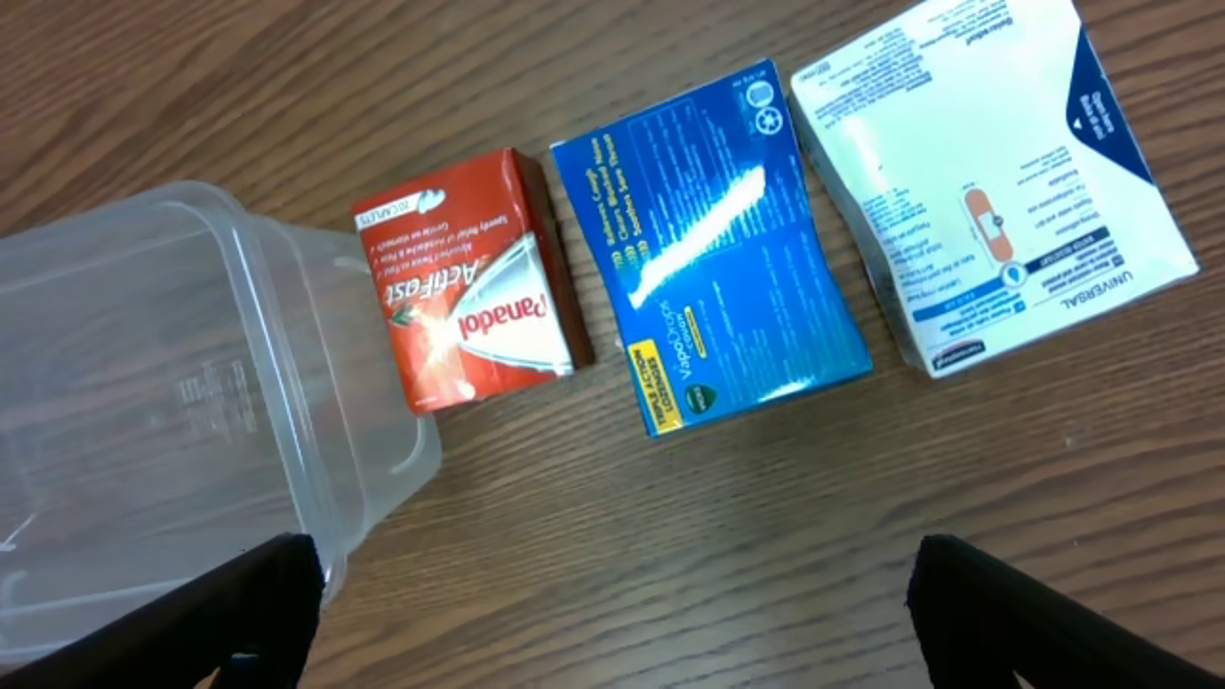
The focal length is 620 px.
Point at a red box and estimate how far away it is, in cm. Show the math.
Location: (469, 282)
Opposite edges: (441, 170), (507, 390)
Apparent size = sqrt((507 - 441)**2 + (390 - 170)**2) = 230 px
True size ~ 8.6 cm
Distance from the camera = focal length * true size / apparent size = 620 * 8.6 / 230 = 23.2 cm
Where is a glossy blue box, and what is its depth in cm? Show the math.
Location: (712, 244)
Opposite edges: (662, 104), (764, 402)
Apparent size = sqrt((764 - 662)**2 + (402 - 104)**2) = 315 px
True size ~ 10.9 cm
Distance from the camera = focal length * true size / apparent size = 620 * 10.9 / 315 = 21.5 cm
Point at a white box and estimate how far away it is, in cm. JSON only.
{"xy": [992, 182], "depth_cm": 18.5}
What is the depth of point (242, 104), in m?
0.279
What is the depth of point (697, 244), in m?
0.212
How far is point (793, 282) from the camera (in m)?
0.207
